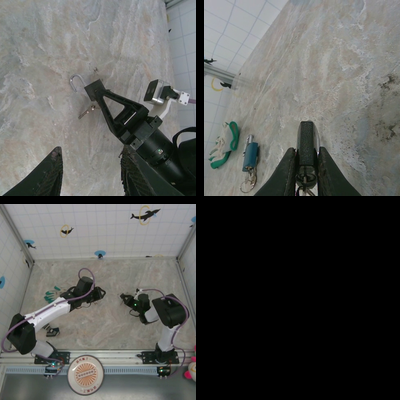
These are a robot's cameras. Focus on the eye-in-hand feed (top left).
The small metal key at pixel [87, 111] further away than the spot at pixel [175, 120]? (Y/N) N.
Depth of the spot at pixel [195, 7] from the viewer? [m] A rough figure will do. 0.63 m or so.
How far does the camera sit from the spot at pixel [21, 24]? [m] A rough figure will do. 0.25 m, roughly.
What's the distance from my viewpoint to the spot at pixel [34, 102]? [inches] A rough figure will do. I'd say 10 in.
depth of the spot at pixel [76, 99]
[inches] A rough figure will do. Somewhere near 12 in.
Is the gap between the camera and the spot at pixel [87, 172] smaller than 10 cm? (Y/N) N.
